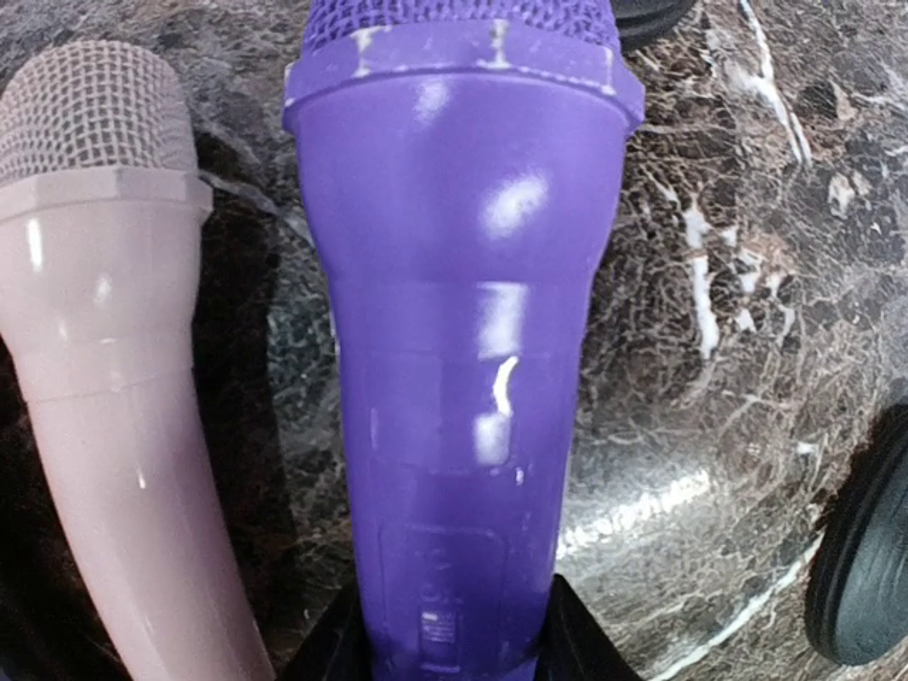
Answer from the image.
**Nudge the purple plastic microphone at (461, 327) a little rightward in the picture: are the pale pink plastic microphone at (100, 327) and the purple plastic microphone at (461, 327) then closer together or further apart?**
Further apart

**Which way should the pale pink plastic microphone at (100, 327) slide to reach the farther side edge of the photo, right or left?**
Right

